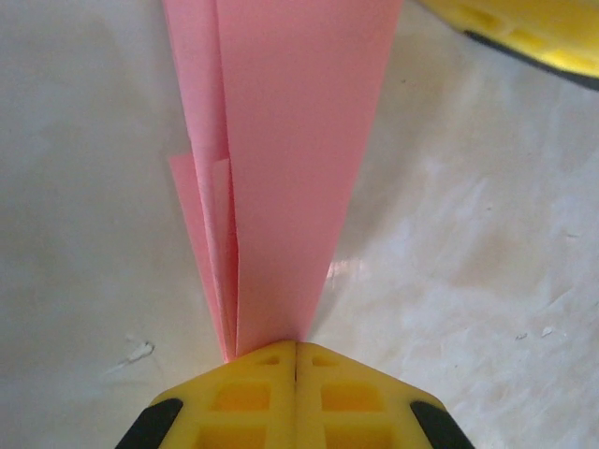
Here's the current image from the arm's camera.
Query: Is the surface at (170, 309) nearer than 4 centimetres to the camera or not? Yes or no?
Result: no
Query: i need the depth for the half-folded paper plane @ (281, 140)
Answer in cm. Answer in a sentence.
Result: I'd estimate 7.6 centimetres.
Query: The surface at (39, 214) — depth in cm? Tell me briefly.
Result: 6.5 centimetres, roughly.
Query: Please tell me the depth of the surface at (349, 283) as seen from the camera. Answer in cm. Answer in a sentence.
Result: It's roughly 9.8 centimetres from the lens.
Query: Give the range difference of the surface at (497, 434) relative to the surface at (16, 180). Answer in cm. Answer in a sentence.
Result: The gap is 8.9 centimetres.
